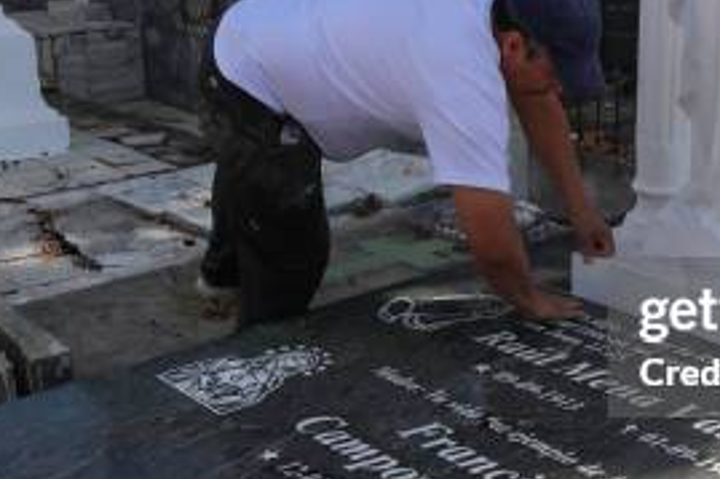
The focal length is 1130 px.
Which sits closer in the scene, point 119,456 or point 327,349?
point 119,456

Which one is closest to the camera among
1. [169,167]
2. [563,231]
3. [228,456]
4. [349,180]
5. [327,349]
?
[228,456]

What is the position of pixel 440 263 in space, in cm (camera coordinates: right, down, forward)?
(29, 8, 408)

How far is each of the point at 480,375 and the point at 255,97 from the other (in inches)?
42.6

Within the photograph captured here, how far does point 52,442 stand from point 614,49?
6.26m

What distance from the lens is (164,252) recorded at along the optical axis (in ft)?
16.1

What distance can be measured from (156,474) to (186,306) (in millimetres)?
1733

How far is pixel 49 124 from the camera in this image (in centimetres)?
676

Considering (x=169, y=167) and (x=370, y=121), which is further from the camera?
(x=169, y=167)

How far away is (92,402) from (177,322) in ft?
4.09

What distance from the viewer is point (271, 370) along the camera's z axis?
2.76 m

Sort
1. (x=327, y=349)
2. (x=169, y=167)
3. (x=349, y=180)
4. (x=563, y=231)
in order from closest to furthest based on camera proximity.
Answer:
(x=327, y=349)
(x=563, y=231)
(x=349, y=180)
(x=169, y=167)

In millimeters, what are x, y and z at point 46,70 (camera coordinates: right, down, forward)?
(-2310, -1259, 8575)

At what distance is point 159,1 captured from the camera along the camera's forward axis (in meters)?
7.96

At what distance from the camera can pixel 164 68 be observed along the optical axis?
8070 millimetres

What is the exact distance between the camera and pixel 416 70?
2.69 meters

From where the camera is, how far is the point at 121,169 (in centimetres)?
633

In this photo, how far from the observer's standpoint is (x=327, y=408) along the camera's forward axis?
8.39 feet

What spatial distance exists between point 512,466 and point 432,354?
1.85 ft

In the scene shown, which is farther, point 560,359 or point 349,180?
point 349,180

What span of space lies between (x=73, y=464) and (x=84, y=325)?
1566mm

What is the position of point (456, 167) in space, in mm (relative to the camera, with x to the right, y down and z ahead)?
(221, -165, 2575)

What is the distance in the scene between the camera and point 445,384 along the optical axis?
2.65 metres
